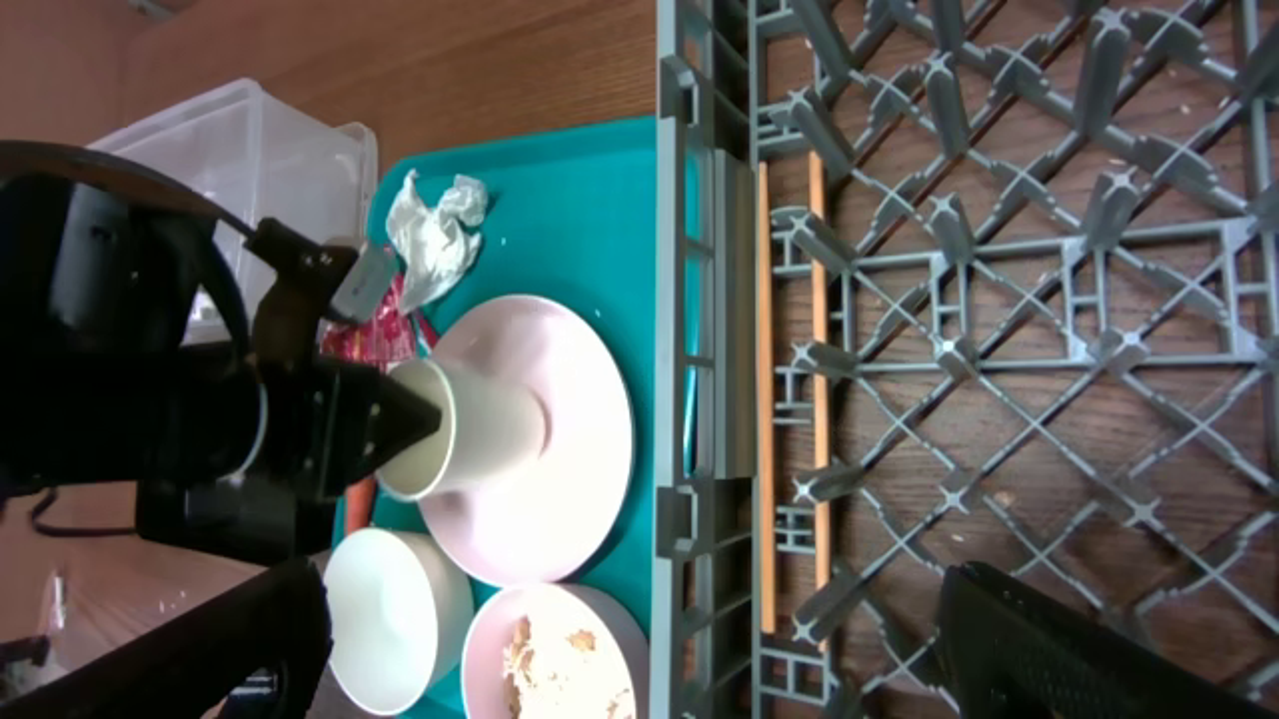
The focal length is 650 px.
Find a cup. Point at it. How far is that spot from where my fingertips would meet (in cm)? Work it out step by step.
Where the fingertips would meet: at (632, 595), depth: about 9.5 cm
Cup: at (486, 442), depth: about 37.5 cm
Forward = object depth - fingertip depth = 37.5 - 9.5 = 28.0 cm
Right of the fingertips: about -8.5 cm
Down from the fingertips: about 1.4 cm
Total distance = sqrt(forward^2 + right^2 + down^2) = sqrt(28.0^2 + (-8.5)^2 + 1.4^2) = 29.3 cm
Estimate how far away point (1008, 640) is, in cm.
7.8
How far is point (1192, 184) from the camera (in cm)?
25.6
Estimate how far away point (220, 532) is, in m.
0.615
